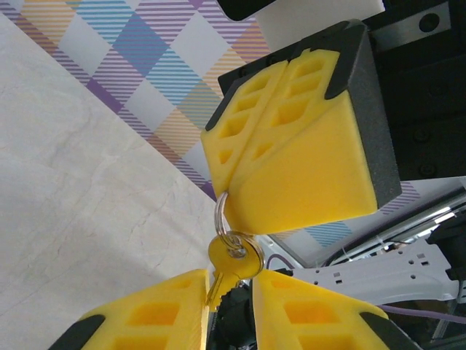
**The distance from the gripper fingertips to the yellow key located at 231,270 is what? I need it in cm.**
0.9cm

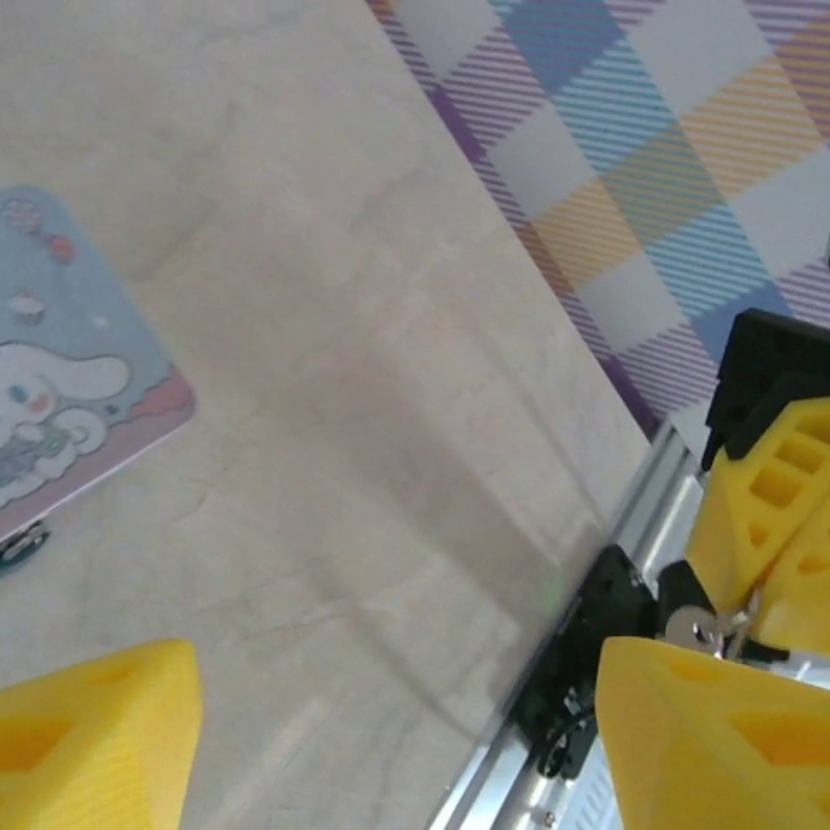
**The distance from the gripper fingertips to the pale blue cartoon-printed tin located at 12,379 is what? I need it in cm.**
24.1cm

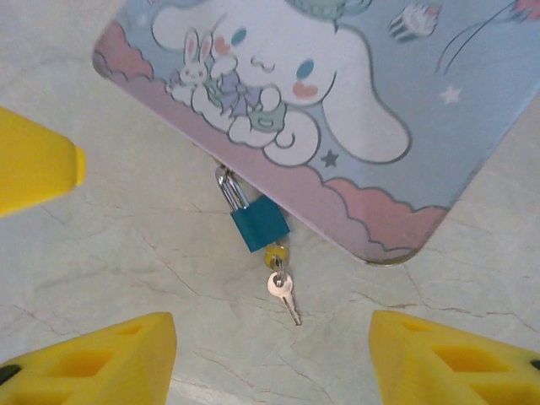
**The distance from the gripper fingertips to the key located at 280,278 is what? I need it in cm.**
9.0cm

